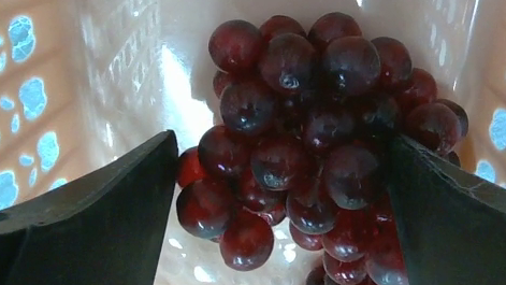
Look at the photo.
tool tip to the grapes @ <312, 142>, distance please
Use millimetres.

27

